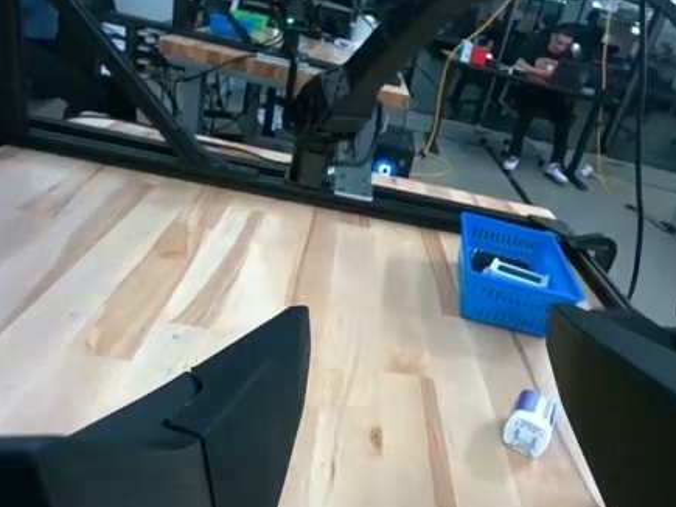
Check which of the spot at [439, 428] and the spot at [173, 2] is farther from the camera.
spot at [173, 2]

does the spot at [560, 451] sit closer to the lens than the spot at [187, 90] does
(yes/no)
yes

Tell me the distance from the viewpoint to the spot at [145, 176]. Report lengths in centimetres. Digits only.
64.4

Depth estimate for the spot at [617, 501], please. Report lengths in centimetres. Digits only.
7.7

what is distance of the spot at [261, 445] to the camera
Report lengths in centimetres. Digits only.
7.9

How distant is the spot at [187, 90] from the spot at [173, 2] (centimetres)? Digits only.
34.2

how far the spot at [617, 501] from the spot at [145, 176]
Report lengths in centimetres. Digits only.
64.5

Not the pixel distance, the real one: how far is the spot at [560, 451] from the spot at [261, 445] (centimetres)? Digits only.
34.4

